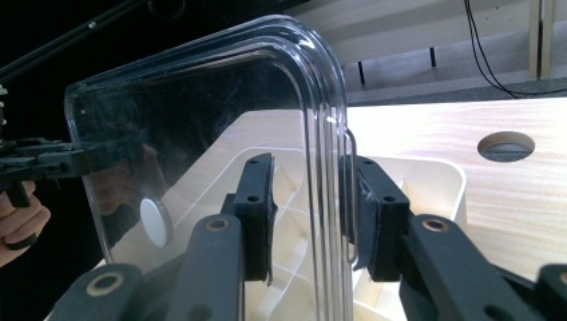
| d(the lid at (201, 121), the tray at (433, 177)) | 0.204 m |
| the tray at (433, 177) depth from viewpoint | 0.259 m |
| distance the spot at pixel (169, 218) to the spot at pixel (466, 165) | 0.310 m |
